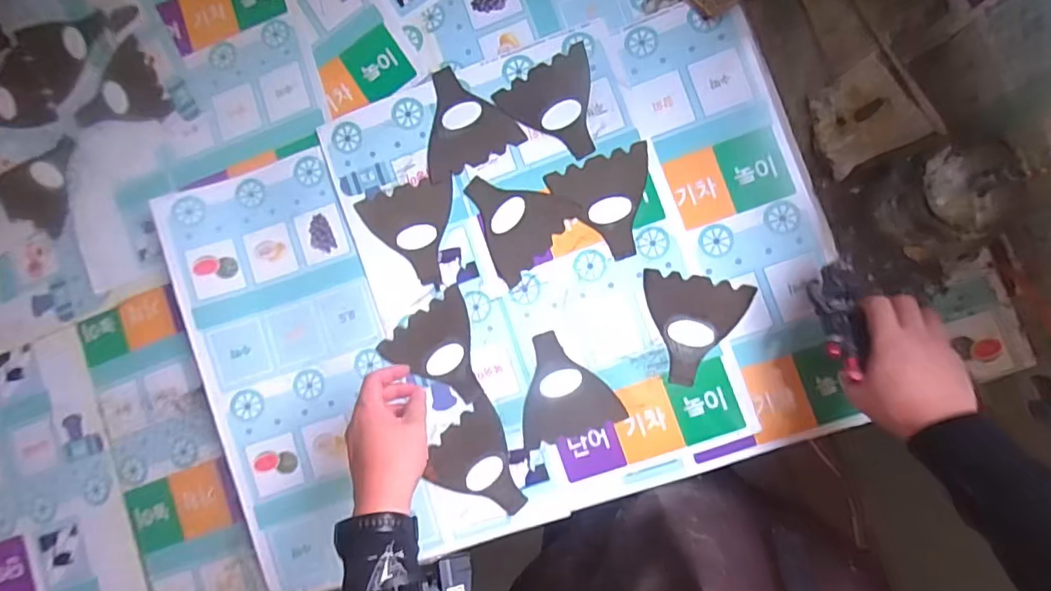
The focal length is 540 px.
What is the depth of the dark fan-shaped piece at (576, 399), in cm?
62.3
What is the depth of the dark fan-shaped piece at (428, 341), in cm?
64.6
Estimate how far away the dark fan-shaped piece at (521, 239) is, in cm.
63.8
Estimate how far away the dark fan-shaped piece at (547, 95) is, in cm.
63.9
